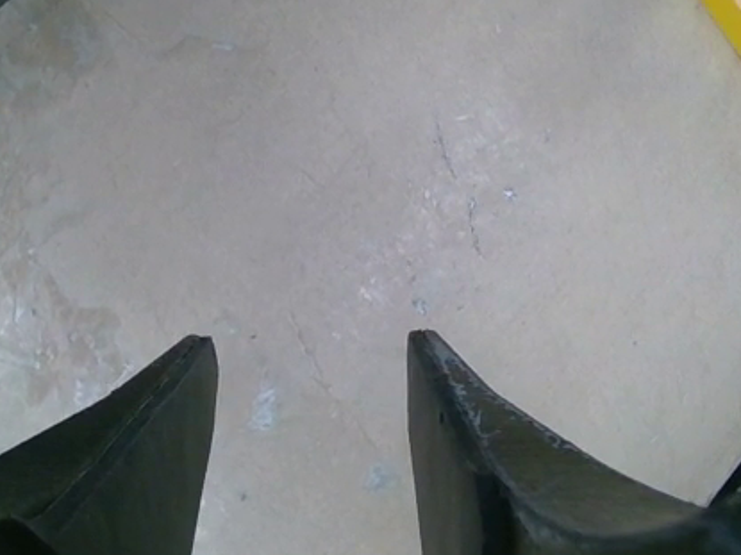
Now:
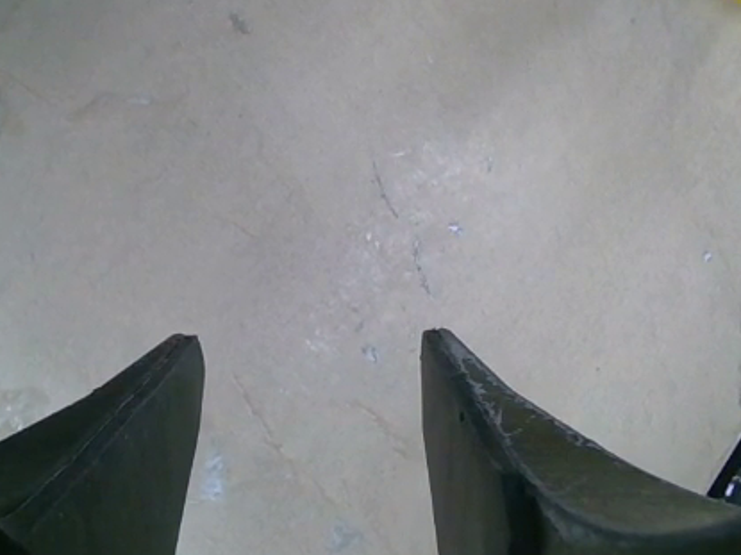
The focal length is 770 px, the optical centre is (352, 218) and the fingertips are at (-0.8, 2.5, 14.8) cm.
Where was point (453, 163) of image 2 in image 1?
[512, 130]
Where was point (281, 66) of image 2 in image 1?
[357, 24]
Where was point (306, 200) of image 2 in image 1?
[371, 154]
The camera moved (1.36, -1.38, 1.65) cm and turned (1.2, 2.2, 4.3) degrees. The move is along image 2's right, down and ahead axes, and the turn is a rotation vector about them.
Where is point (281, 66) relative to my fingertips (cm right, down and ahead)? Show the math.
In image 1: (357, 24)
Lens distortion: small
Without the rotation = (357, 24) rotated by (-1.2, -2.2, -4.3) degrees = (314, 42)
Shift in x = 314 − 281 = 33 px
Pixels from centre = 314 − 352 = -38 px
Depth = (focal length × move right − pixels from centre × move ahead) / shift = (770 × 1.36 − (-38) × 1.65) / 33 = (1047.2 − (-62.7)) / 33 = 1109.9 / 33 = 33.6 cm
Right of the camera = (x − centre x) × depth / focal length = (281 − 352) × 33.6 / 770 = -3.1 cm
Down from the camera = (y − centre y) × depth / focal length = (66 − 218) × 33.6 / 770 = -6.6 cm
From the fingertips = (right, down, depth) − fingertips = (-3.1, -6.6, 33.6) − (-0.8, 2.5, 14.8) = (-2.3, -9.1, 18.8) cm
If I closed now, would that point be between the fingertips? no
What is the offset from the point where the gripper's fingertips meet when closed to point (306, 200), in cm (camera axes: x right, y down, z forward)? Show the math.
In image 1: (371, 154)
Lens distortion: small
Without the rotation = (371, 154) rotated by (-1.2, -2.2, -4.3) degrees = (337, 170)
Shift in x = 337 − 306 = 31 px
Pixels from centre = 337 − 352 = -15 px
Depth = (focal length × move right − pixels from centre × move ahead) / shift = (770 × 1.36 − (-15) × 1.65) / 31 = (1047.2 − (-24.75)) / 31 = 1071.95 / 31 = 34.6 cm
Right of the camera = (x − centre x) × depth / focal length = (306 − 352) × 34.6 / 770 = -2.1 cm
Down from the camera = (y − centre y) × depth / focal length = (200 − 218) × 34.6 / 770 = -0.8 cm
From the fingertips = (right, down, depth) − fingertips = (-2.1, -0.8, 34.6) − (-0.8, 2.5, 14.8) = (-1.3, -3.3, 19.8) cm
If I closed now, would that point be between the fingertips? no
